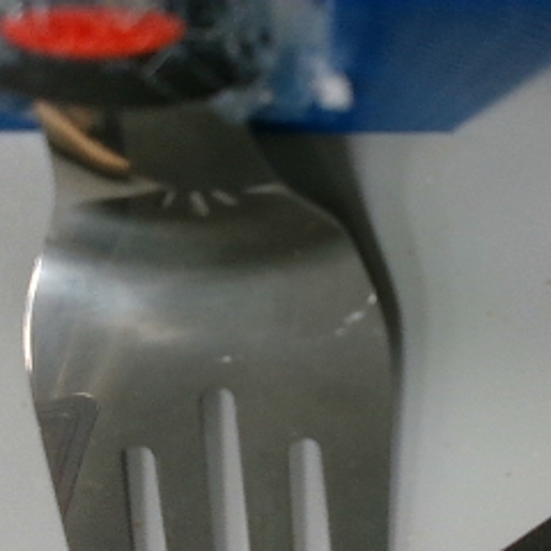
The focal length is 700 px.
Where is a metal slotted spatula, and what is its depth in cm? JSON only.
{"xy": [212, 375], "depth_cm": 8.1}
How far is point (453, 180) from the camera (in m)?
0.08
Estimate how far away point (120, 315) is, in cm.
7.8
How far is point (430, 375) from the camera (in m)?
0.09
